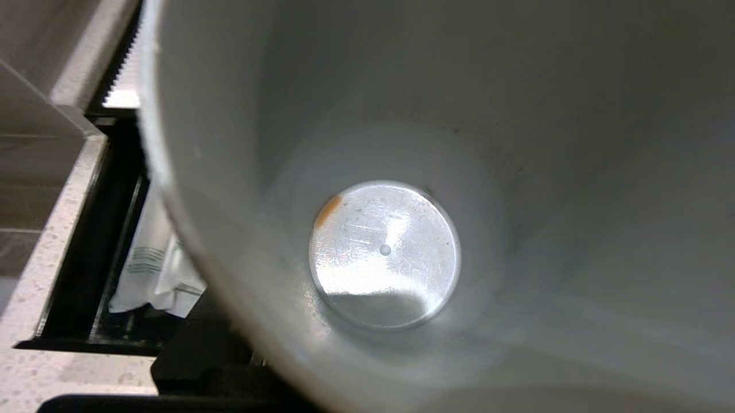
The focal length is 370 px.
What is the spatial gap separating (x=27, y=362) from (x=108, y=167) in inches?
5.45

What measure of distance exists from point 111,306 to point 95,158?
138mm

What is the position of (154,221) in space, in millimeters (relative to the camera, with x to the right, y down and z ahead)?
(-148, 6, 259)

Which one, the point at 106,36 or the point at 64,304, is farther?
the point at 106,36

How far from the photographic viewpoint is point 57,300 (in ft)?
0.751

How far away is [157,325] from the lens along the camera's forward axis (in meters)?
0.234

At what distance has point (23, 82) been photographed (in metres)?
0.267

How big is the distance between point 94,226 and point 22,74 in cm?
12.4

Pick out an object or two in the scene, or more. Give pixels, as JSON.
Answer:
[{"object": "grey cup", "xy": [517, 172]}]

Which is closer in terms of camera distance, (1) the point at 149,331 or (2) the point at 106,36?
(1) the point at 149,331

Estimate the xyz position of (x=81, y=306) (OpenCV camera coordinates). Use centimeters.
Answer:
(-18.2, 6.0, 23.6)

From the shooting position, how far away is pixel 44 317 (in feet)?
0.734

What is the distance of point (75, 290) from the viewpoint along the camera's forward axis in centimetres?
23.6

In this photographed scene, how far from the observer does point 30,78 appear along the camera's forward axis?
26.9cm

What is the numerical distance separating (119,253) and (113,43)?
0.610 feet

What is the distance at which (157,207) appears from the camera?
0.863ft

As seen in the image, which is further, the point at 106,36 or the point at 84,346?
the point at 106,36

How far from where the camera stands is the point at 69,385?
0.784 ft
